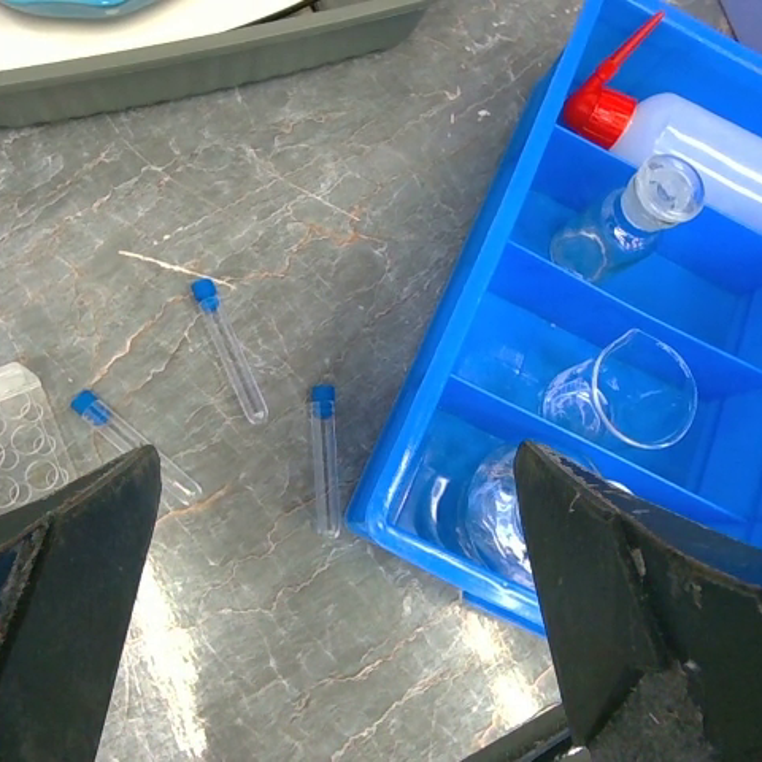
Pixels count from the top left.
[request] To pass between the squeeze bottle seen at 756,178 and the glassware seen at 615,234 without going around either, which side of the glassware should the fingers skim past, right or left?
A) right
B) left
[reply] A) right
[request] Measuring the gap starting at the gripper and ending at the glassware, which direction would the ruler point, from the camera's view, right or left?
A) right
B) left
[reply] A) right
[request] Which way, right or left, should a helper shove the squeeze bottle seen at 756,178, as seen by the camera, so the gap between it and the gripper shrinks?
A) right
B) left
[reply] B) left
